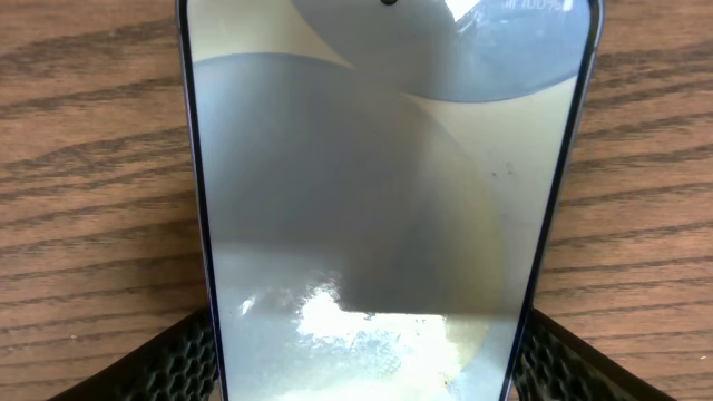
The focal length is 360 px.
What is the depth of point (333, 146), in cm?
6.9
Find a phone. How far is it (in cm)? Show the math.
Pixel: (384, 110)
Opposite edges: (198, 200), (556, 200)
Size in pixels = 556 - 198 = 358 px
Actual size ≈ 7.2 cm
Depth = focal length · actual size / size in pixels = 360 · 7.2 / 358 = 7.2 cm
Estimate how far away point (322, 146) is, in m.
0.069
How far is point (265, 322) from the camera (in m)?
0.083
